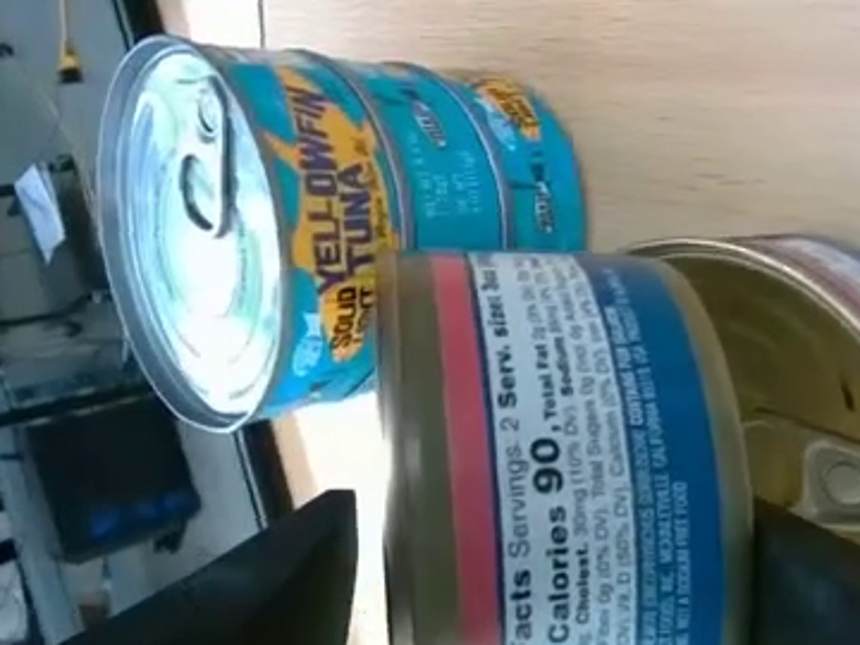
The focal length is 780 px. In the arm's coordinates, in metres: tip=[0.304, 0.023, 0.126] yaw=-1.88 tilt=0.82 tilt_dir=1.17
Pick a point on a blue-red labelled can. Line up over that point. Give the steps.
Blue-red labelled can: at (557, 514)
Where the gripper would land: (537, 536)
Offset right in the picture ≈ 0.014 m
Offset up in the picture ≈ 0.012 m
Picture right, in the arm's axes = (cos(yaw), sin(yaw)) = (cos(-1.88), sin(-1.88)) = (-0.304, -0.953)
Picture up, in the arm's axes = (-sin(yaw), cos(yaw)) = (0.953, -0.304)
Move = offset right × picture right + offset up × picture up = 0.014 × (-0.304, -0.953) + 0.012 × (0.953, -0.304) = (0.007, -0.017) m
Goal = tip + move = (0.304, 0.023) + (0.007, -0.017) = (0.311, 0.006) m
Length of the move = √(0.007² + (-0.017)²) = 0.018 m
Lined up to begin with (within 0.02 m)? 0.018 < 0.02, so yes
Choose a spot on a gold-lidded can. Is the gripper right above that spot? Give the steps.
Gold-lidded can: at (842, 443)
Where the gripper would land: (537, 536)
Offset right in the picture ≈ 0.020 m
Offset up in the picture ≈ 0.006 m
Picture right, in the arm's axes = (cos(yaw), sin(yaw)) = (cos(-1.88), sin(-1.88)) = (-0.304, -0.953)
Picture up, in the arm's axes = (-sin(yaw), cos(yaw)) = (0.953, -0.304)
Move = offset right × picture right + offset up × picture up = 0.020 × (-0.304, -0.953) + 0.006 × (0.953, -0.304) = (0.000, -0.021) m
Goal = tip + move = (0.304, 0.023) + (0.000, -0.021) = (0.304, 0.002) m
Length of the move = √(0.000² + (-0.021)²) = 0.021 m
Lined up (within 0.02 m)? 0.021 ≥ 0.02, so no
